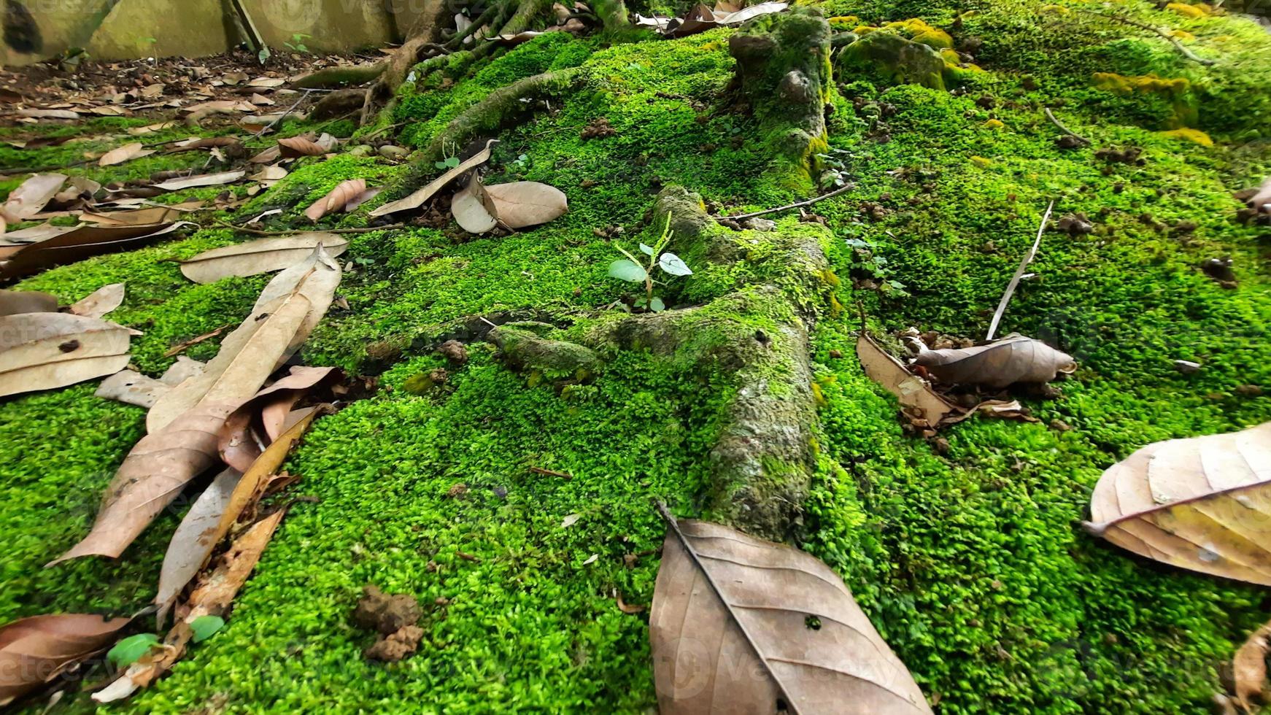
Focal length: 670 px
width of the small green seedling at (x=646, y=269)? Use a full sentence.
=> A grasp on the small green seedling at (x=646, y=269) requires a jaw opening of about 57 mm.
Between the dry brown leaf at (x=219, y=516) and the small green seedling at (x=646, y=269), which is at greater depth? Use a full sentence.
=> Ranking the dry brown leaf at (x=219, y=516) and the small green seedling at (x=646, y=269) by depth, the farther comes out as the small green seedling.
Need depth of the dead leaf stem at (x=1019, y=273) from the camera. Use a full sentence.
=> The dead leaf stem at (x=1019, y=273) is at a depth of 472 mm.
